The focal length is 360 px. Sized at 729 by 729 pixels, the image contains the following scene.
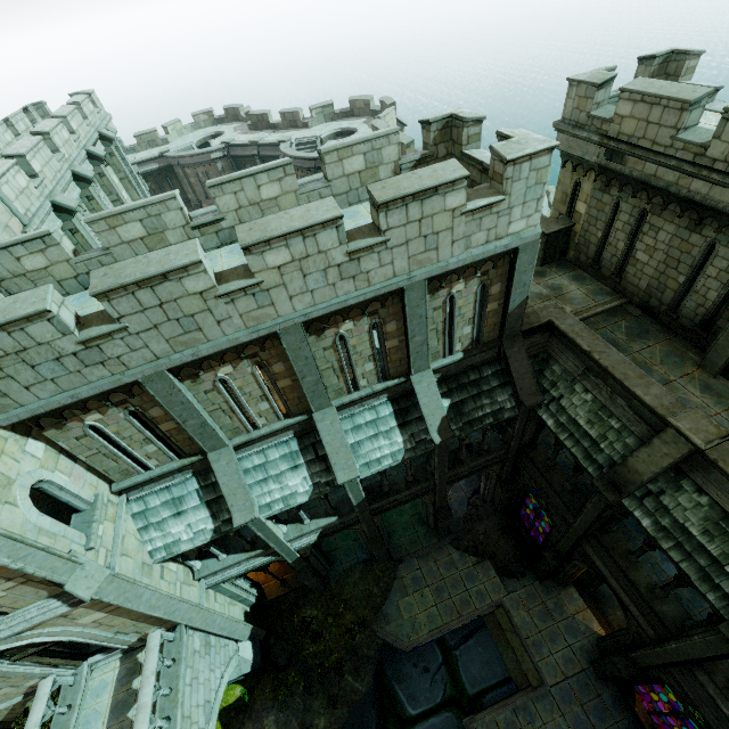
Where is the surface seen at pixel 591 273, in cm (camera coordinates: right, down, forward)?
(876, -349, 1405)

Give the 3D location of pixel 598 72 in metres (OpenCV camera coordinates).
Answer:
(7.30, -9.11, 11.37)

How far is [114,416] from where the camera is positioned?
881 cm

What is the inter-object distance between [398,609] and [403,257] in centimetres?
1594

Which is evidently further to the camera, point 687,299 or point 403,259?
point 687,299

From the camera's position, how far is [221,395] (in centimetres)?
952

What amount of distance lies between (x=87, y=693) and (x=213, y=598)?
13.2 feet

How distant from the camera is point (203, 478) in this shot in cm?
1109

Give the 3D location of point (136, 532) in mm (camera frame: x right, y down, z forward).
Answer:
(-6789, 4995, 10836)

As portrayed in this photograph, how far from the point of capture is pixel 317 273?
7.84 metres

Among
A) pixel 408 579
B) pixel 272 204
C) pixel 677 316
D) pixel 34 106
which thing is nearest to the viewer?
pixel 272 204

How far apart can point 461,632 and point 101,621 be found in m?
13.8

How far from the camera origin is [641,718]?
12.9 metres

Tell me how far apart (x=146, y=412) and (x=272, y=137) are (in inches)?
1306

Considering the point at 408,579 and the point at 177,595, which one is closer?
the point at 177,595

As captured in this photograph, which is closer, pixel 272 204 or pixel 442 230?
pixel 442 230

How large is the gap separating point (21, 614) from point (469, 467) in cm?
1381

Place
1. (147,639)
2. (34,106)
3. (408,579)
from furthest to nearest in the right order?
(34,106) → (408,579) → (147,639)

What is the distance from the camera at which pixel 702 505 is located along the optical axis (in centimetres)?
884

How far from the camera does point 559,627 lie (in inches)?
605

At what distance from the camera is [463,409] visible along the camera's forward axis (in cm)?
1224

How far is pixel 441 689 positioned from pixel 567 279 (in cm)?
1721

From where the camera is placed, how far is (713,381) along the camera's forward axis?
10398 mm
